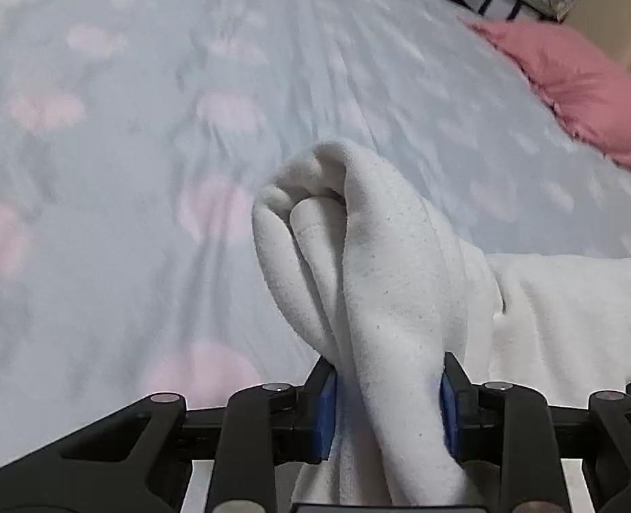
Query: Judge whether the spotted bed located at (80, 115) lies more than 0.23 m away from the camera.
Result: yep
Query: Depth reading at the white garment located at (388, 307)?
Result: 0.129 m
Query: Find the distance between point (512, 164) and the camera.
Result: 0.725 m
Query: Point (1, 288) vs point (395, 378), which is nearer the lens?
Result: point (395, 378)
